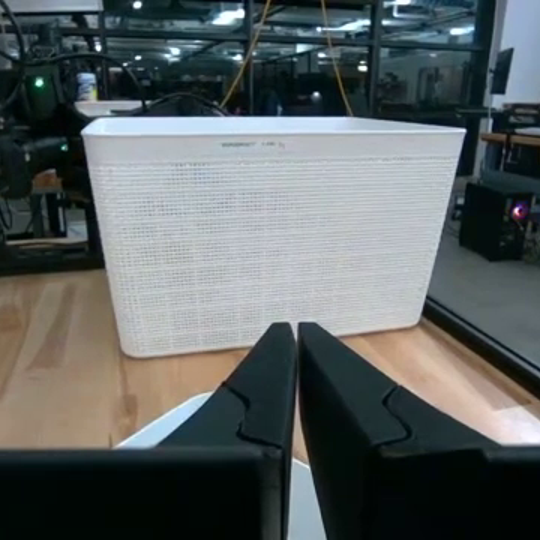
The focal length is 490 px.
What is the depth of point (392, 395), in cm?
7.3
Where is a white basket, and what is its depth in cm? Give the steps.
Location: (272, 215)
Endpoints: (102, 237), (438, 237)
Apparent size = 438 - 102 = 336 px
Physical size: about 33.4 cm
Depth = focal length * physical size / apparent size = 490 * 33.4 / 336 = 48.7 cm
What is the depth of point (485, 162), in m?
3.723
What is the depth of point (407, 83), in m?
4.754
